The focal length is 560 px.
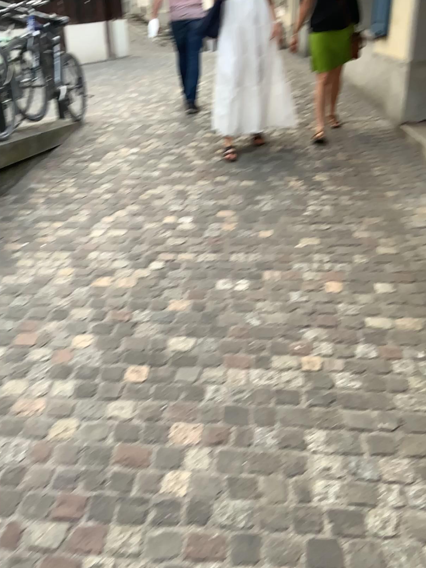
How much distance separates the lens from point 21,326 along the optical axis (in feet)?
8.08

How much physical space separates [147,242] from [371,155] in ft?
7.14

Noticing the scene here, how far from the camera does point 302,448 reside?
72.0 inches

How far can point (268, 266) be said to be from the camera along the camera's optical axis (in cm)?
288

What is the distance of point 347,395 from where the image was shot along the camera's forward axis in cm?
203

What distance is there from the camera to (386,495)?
167 cm

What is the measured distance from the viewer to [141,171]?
14.1ft

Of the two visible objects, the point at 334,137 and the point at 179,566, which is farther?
the point at 334,137

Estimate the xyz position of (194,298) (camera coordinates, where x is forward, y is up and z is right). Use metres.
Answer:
(2.64, -0.07, -0.09)

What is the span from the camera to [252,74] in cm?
440

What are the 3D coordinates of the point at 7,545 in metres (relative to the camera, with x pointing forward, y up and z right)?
(1.54, -0.71, -0.56)

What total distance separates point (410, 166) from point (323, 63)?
1.22 metres

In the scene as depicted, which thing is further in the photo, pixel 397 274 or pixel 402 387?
pixel 397 274

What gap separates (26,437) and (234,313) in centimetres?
103

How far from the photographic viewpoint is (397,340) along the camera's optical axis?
2.30 m

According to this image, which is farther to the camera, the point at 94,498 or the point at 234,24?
the point at 234,24

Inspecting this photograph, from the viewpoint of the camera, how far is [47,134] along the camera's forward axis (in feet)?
15.5

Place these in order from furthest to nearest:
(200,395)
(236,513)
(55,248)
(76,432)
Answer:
(55,248)
(200,395)
(76,432)
(236,513)

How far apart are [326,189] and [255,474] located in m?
2.48

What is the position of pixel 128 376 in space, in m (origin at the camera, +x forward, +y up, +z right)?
(2.15, -0.36, -0.32)

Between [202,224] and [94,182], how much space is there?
3.81 feet

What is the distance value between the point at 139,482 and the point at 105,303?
3.53 feet

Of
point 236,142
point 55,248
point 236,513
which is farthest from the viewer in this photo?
point 236,142
